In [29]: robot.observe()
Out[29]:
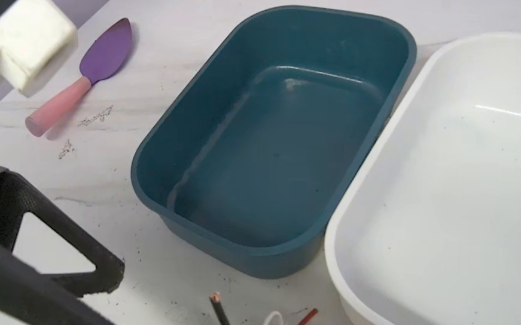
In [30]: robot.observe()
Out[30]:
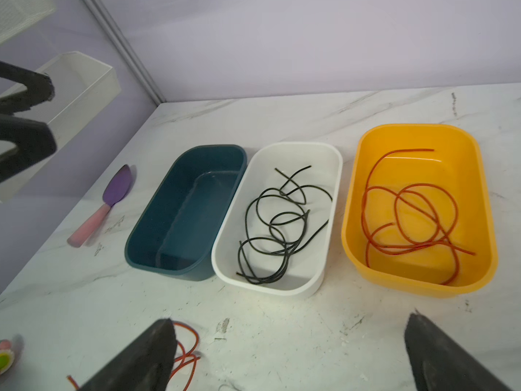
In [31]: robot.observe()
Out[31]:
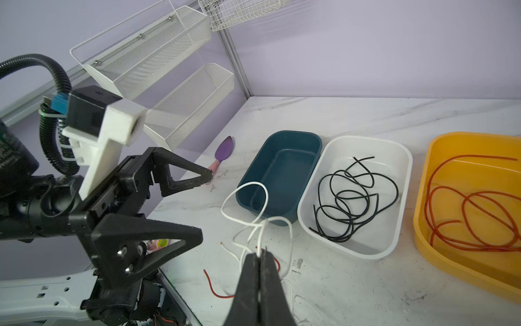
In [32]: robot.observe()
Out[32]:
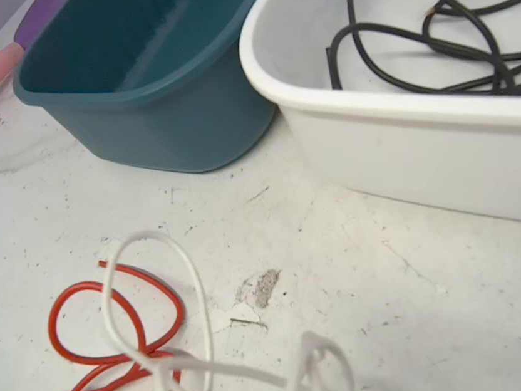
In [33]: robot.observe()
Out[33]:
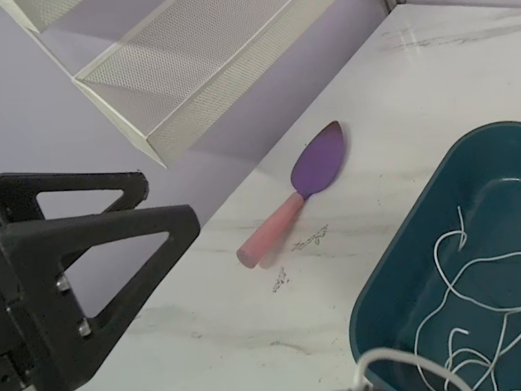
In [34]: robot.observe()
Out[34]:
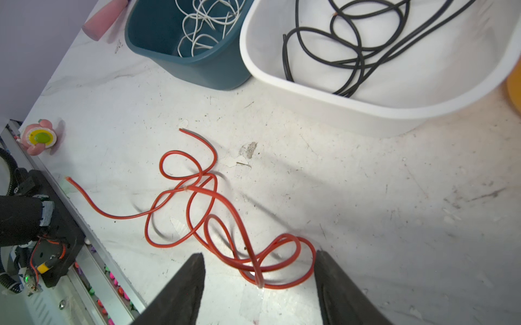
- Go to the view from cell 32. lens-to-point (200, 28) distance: 33.0 cm.
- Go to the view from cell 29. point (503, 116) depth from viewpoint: 38.5 cm.
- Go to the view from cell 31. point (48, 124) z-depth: 15.8 cm.
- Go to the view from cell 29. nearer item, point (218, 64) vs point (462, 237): Point (462, 237).
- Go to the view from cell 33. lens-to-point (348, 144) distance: 59.4 cm.
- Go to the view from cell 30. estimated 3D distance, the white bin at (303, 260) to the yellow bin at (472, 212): 23.6 cm.
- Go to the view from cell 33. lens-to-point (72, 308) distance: 20.9 cm.
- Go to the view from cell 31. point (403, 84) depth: 53.5 cm.
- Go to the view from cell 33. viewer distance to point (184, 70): 60.1 cm.
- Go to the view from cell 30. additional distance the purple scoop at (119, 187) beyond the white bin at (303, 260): 26.2 cm.
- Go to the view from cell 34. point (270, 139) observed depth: 19.1 cm.
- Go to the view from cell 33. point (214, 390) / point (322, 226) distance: 18.7 cm.
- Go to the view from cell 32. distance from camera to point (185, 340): 18.3 cm.
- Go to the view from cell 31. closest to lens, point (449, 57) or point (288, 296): Point (288, 296).
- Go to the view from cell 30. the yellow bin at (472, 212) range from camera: 29.2 cm.
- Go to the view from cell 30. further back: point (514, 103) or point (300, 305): Point (514, 103).
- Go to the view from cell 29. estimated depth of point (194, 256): 33.8 cm.
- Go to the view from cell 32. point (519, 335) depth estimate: 13.9 cm.
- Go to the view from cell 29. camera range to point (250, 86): 44.4 cm.
